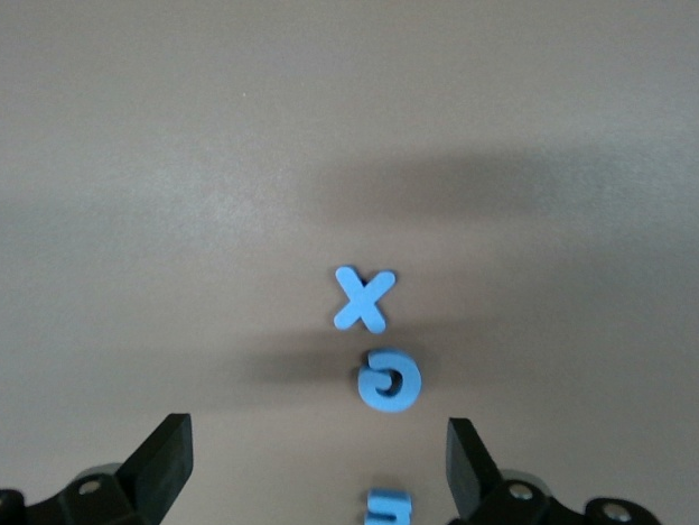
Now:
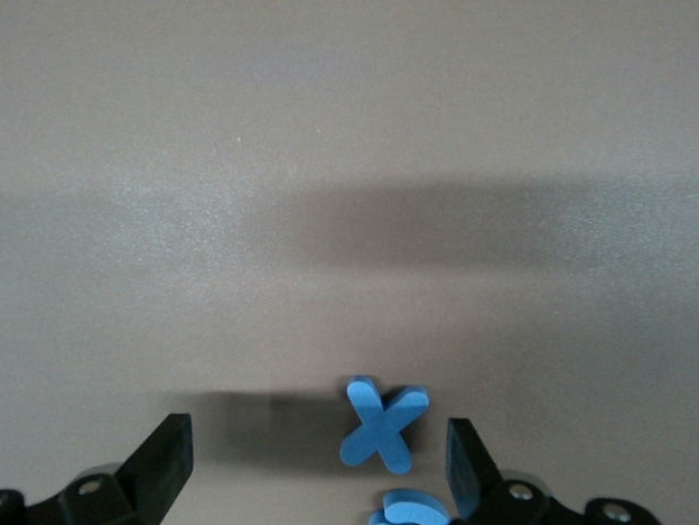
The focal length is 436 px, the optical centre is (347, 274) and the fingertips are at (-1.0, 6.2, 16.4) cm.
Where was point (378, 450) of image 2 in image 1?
[360, 316]
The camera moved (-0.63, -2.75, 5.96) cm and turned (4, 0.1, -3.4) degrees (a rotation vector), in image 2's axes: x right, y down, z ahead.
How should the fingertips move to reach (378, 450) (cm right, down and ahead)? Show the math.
Match in image 1: (360, 316)
Lens distortion: small
Without the rotation = (360, 316) rotated by (-4, -0.1, 3.4) degrees = (356, 348)
Shift in y = 348 - 450 = -102 px
Pixels from centre = 348 - 274 = 74 px
Depth = (focal length * move down - pixels from centre * move ahead) / shift = (436 * (-2.75) - 74 * 5.96) / (-102) = (-1199 - 441.04) / (-102) = -1640.04 / (-102) = 16.1 cm
Right of the camera = (x - centre x) * depth / focal length = (378 - 347) * 16.1 / 436 = 1.1 cm
Down from the camera = (y - centre y) * depth / focal length = (450 - 274) * 16.1 / 436 = 6.5 cm
From the fingertips = (right, down, depth) - fingertips = (1.1, 6.5, 16.1) - (-1.0, 6.2, 16.4) = (2.1, 0.3, -0.3) cm
Would the fingertips close on that exact spot? maybe
